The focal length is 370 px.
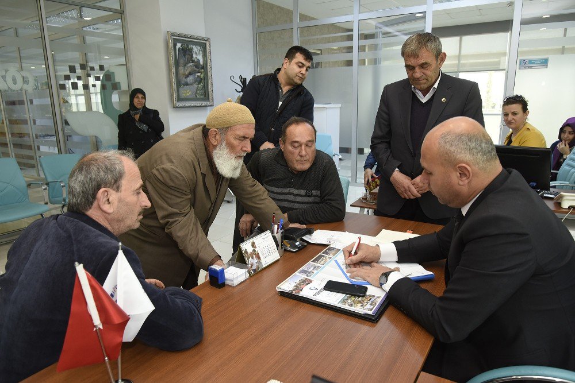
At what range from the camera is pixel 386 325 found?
48.7 inches

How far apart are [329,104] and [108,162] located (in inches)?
230

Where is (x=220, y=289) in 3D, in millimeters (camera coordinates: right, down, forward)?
(-272, 400, 1506)

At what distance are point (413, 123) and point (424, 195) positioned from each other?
49 cm

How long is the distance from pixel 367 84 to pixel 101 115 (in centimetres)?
441

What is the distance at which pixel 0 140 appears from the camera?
461 cm

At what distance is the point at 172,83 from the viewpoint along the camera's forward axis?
5.61 metres

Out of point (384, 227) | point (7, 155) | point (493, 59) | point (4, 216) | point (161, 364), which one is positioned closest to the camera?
point (161, 364)

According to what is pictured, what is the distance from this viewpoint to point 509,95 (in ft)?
17.9

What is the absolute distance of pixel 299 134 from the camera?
2.37 metres

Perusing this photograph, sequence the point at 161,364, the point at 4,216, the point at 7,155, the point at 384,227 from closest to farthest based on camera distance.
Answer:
the point at 161,364, the point at 384,227, the point at 4,216, the point at 7,155

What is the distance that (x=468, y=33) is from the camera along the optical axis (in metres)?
8.70

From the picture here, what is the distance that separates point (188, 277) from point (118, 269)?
1417mm

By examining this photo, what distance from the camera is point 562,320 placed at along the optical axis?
44.9 inches

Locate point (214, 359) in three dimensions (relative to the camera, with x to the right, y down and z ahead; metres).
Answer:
(-0.21, 0.49, 1.08)

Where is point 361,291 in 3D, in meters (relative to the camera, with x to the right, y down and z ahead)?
(0.28, 0.38, 1.39)

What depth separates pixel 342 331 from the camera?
47.4 inches

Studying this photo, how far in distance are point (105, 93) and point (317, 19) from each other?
13.5 feet

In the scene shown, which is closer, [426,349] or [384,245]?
[426,349]

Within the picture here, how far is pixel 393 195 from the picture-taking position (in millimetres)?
2523

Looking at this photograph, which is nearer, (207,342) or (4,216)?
(207,342)

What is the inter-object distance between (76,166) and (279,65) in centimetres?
669

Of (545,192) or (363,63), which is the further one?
(363,63)
